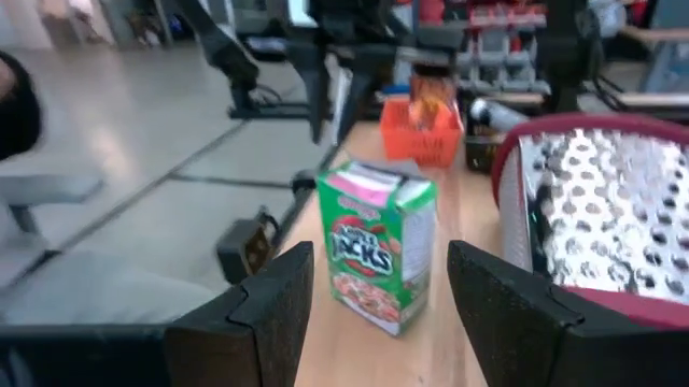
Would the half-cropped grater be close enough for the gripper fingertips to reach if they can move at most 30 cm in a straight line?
Yes
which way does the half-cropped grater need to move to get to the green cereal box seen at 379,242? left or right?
Left
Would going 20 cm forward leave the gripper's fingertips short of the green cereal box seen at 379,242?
No
